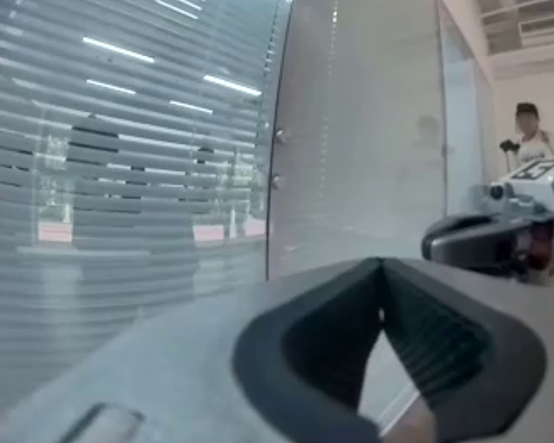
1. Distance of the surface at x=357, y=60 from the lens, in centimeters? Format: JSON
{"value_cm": 64.9}
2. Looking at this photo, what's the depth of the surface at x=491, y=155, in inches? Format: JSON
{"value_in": 75.6}
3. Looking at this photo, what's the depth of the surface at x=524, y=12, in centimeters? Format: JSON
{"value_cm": 145.9}
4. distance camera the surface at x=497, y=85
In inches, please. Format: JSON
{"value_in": 84.9}
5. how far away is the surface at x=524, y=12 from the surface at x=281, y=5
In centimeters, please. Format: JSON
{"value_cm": 375.8}
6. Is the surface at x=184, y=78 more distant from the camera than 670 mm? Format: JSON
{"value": false}
